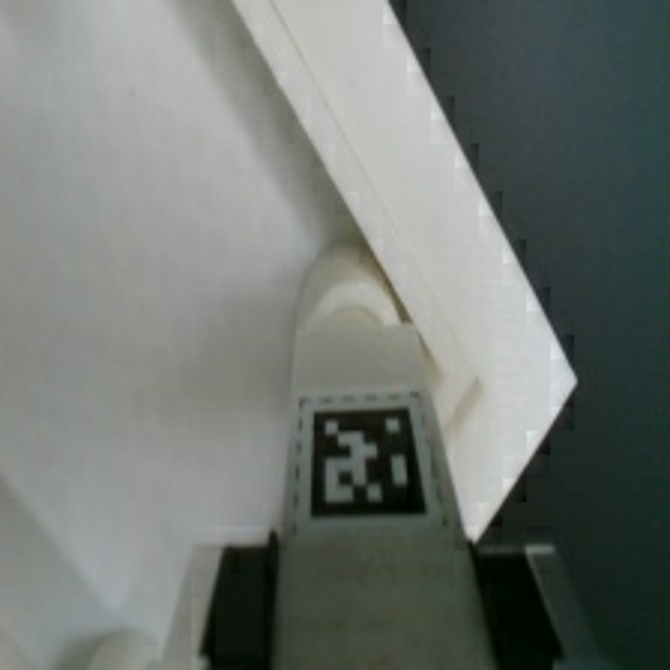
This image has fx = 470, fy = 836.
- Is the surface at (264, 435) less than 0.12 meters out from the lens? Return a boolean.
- False
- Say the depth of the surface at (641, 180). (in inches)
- Maybe 6.1 inches.
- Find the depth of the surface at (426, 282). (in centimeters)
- Depth: 12.8 centimeters.
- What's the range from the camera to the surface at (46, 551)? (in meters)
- It's about 0.167 meters away.
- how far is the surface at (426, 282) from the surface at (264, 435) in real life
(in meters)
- About 0.067 meters, straight-line.
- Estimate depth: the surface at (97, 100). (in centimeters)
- It's about 14.2 centimeters away.
